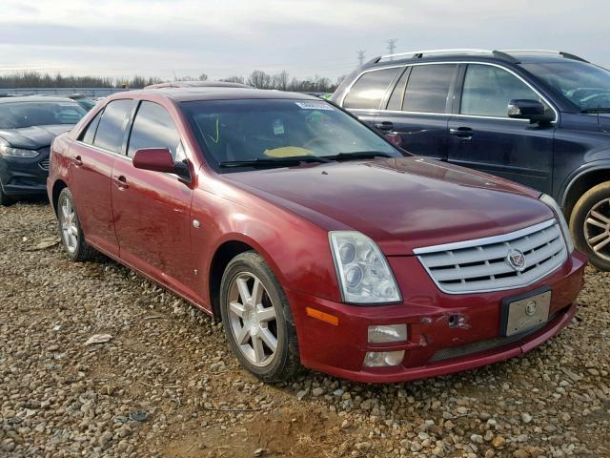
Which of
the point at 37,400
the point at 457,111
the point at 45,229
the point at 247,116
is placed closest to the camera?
the point at 37,400

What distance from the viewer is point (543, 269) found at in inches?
118

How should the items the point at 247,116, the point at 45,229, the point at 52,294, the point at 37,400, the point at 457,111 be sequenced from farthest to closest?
1. the point at 45,229
2. the point at 457,111
3. the point at 52,294
4. the point at 247,116
5. the point at 37,400

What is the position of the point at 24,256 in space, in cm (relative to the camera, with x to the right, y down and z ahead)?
(-281, 27, 594)

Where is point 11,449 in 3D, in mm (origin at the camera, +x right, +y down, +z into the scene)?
(-1327, 999, 2684)

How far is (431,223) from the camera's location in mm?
2820

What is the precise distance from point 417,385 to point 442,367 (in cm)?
41

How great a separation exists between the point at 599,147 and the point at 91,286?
14.1 feet

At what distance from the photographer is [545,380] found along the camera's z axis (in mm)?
3105

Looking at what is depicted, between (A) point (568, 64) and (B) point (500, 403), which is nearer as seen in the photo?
(B) point (500, 403)

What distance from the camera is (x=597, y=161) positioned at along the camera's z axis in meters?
4.71

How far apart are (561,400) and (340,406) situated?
110 cm

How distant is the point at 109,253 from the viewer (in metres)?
4.82

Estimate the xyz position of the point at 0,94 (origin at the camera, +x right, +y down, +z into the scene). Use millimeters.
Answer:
(-13593, -5977, 26453)

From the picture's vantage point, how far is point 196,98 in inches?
164

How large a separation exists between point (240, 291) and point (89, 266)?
2795 mm

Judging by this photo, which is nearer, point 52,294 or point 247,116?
point 247,116

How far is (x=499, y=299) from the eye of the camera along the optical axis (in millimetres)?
2723

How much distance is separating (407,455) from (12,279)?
4082 mm

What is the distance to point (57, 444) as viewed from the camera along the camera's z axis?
272 cm

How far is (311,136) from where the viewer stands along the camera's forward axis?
4113 millimetres

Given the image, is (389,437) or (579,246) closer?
(389,437)

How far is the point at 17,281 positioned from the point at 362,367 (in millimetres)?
3676
